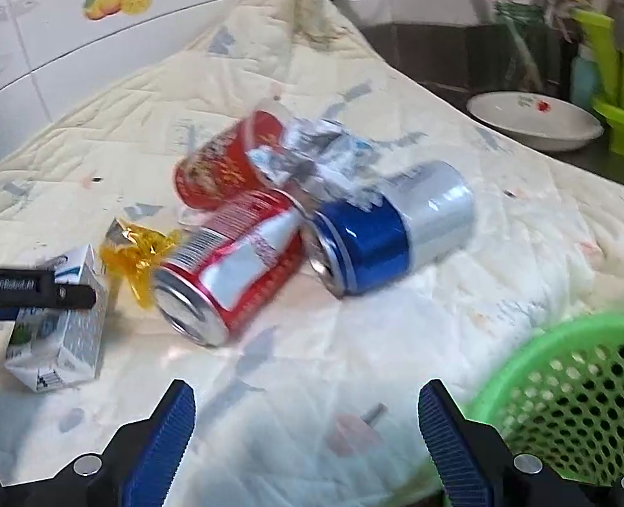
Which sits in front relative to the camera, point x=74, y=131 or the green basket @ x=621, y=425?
the green basket @ x=621, y=425
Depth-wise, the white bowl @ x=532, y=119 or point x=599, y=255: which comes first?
point x=599, y=255
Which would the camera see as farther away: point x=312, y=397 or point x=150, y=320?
point x=150, y=320
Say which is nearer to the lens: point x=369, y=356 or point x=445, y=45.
point x=369, y=356
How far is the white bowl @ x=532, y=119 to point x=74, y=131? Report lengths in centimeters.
62.4 centimetres
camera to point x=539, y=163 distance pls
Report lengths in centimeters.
35.6 centimetres
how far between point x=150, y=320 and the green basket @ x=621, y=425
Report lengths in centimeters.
44.1 centimetres
